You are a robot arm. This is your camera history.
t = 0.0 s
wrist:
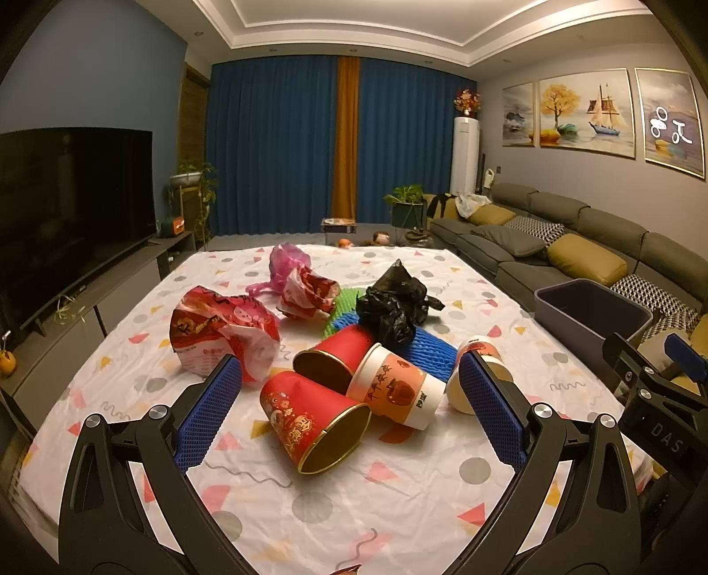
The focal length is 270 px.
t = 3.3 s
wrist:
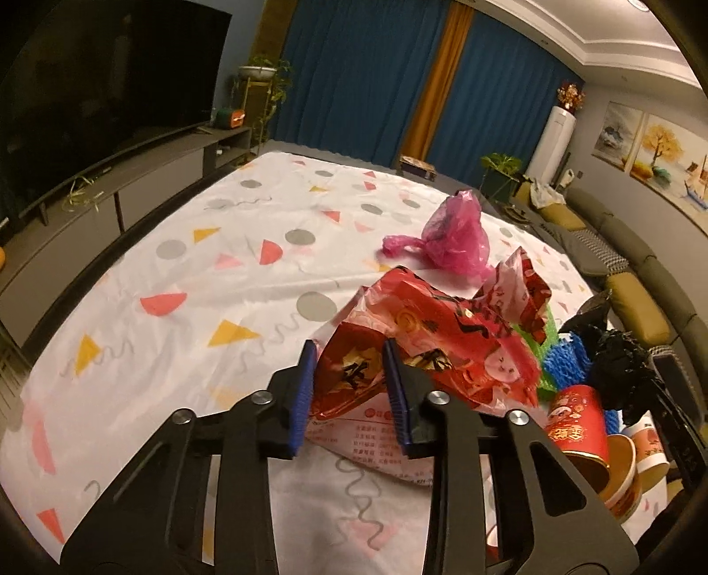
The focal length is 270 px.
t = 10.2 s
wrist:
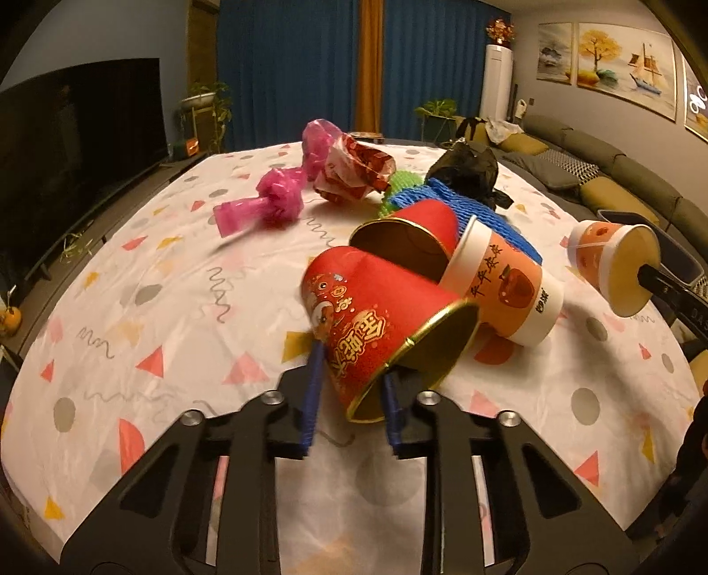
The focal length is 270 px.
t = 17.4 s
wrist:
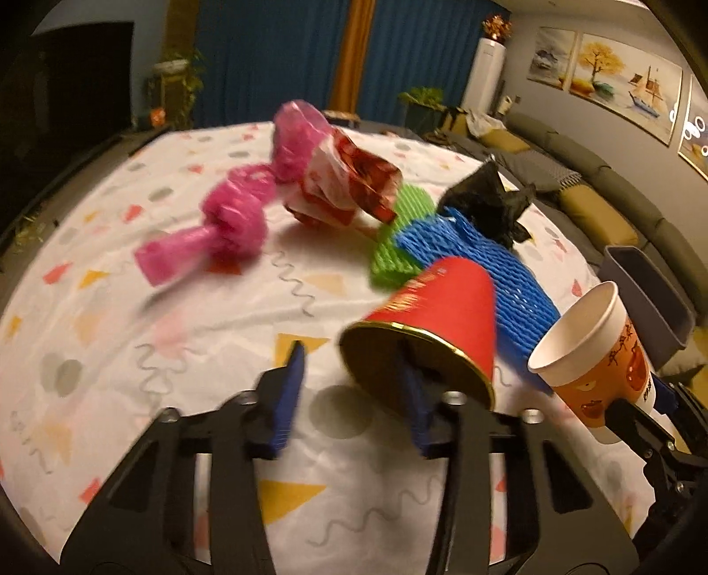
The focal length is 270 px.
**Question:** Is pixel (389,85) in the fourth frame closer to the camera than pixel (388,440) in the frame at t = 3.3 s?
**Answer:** nope

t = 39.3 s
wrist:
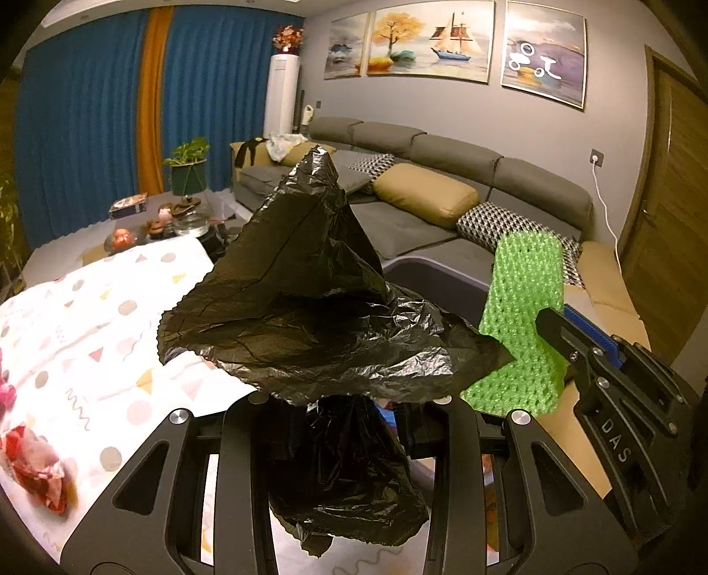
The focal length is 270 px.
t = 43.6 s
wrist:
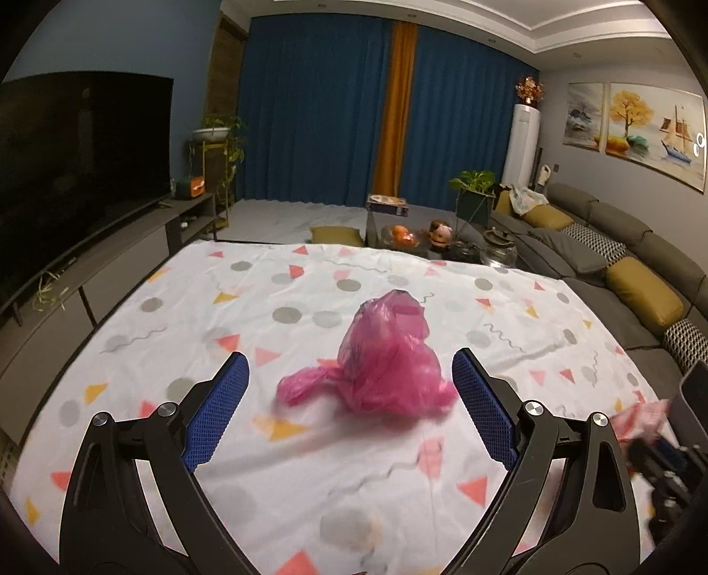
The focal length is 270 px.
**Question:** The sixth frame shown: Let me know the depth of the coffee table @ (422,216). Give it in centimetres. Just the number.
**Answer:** 155.8

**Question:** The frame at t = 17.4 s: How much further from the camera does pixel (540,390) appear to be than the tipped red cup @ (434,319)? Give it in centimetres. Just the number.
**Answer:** 4.6

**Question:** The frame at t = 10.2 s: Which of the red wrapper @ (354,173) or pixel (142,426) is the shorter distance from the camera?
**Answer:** pixel (142,426)

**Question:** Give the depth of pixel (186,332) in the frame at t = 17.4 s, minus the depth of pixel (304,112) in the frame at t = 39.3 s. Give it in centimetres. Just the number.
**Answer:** -262.5

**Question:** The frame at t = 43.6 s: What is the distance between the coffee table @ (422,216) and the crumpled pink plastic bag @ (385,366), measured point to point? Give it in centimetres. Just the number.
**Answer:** 151.9

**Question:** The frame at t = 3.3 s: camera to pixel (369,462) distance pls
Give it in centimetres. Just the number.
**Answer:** 12.5

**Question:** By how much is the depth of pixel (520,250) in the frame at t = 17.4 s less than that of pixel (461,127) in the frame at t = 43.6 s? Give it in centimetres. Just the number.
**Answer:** 230.9

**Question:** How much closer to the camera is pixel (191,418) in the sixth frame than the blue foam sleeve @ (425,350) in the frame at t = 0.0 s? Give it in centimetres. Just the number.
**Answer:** 26.0

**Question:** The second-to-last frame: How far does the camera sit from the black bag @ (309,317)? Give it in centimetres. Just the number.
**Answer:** 7.2

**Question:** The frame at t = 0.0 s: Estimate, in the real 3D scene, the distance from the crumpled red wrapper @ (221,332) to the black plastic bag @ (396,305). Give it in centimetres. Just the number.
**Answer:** 21.6

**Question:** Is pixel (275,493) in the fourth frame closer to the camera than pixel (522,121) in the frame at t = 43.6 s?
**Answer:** yep

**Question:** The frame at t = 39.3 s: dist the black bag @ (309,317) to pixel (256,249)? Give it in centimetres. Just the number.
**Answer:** 2.3

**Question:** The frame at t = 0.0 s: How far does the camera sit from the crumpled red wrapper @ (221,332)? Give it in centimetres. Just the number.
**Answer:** 28.1

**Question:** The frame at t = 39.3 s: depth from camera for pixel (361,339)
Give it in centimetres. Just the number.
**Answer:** 7.1

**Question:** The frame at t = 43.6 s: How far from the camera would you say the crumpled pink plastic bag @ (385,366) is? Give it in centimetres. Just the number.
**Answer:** 16.4

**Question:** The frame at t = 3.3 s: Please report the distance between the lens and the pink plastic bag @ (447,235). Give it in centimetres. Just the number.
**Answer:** 26.5

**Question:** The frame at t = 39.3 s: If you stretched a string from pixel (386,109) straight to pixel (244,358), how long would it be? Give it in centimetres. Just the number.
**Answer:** 248.9

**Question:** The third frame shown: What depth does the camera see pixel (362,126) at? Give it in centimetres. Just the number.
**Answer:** 286.9

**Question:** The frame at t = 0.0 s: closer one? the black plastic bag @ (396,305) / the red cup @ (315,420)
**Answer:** red cup

